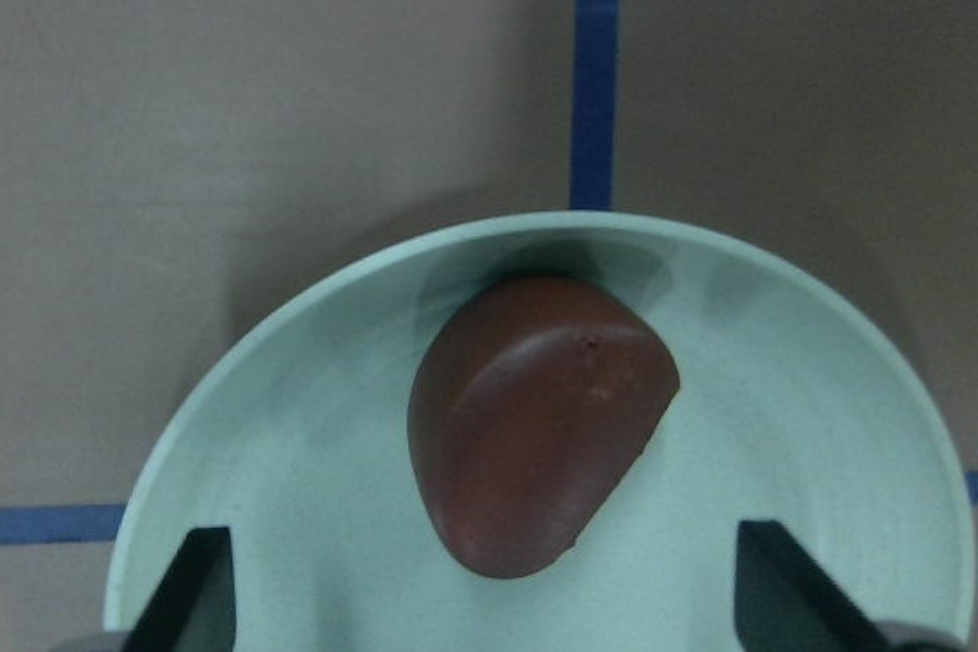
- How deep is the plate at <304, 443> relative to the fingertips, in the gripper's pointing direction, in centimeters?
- 3.5 centimeters
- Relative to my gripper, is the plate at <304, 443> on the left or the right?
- Left
